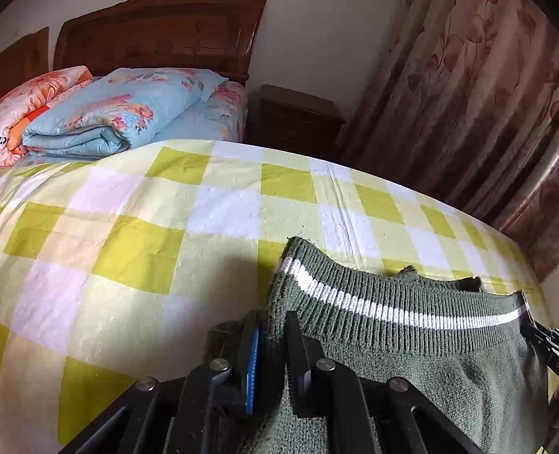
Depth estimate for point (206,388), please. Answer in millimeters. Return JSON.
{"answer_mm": 57}
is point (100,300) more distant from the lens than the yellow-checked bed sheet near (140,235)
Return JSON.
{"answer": false}
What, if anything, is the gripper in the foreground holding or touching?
It is touching and seems to be gripping a dark grey-green knitted garment with a white stripe.
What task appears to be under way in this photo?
A knitted garment seems to be getting folded or spread out on a bed.
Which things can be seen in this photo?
There is a knitted garment, black grippers, a bed with a checked sheet, folded floral bedding, a dark wooden headboard, a dark wooden bedside cabinet and brown curtains.
